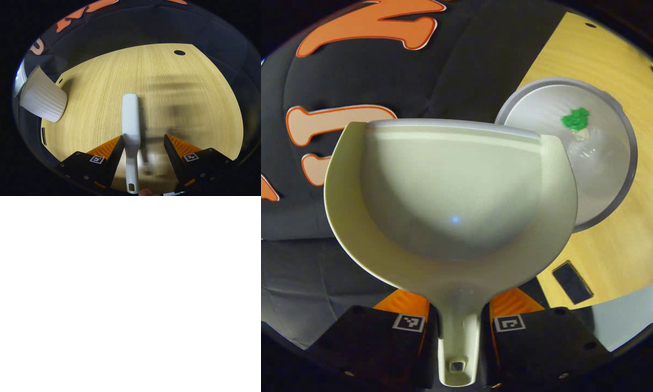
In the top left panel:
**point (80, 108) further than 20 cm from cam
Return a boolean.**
true

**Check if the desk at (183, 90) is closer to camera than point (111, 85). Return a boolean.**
true

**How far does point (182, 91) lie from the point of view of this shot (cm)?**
20.8 cm

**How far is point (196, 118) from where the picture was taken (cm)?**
16.0 cm

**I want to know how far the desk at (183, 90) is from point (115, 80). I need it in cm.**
22.6 cm

